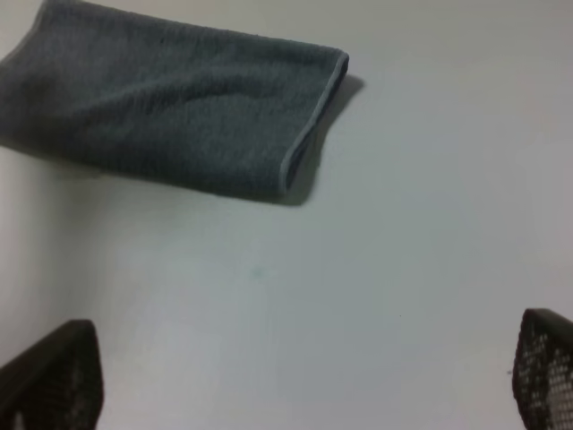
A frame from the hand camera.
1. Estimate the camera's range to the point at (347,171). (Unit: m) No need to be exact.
0.45 m
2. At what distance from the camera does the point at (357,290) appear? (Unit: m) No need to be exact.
0.39 m
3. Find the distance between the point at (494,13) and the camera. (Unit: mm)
543 mm
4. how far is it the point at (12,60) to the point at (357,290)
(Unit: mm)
400 mm
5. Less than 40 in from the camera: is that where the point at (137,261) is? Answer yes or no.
yes
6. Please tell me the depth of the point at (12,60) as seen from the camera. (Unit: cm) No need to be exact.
53 cm
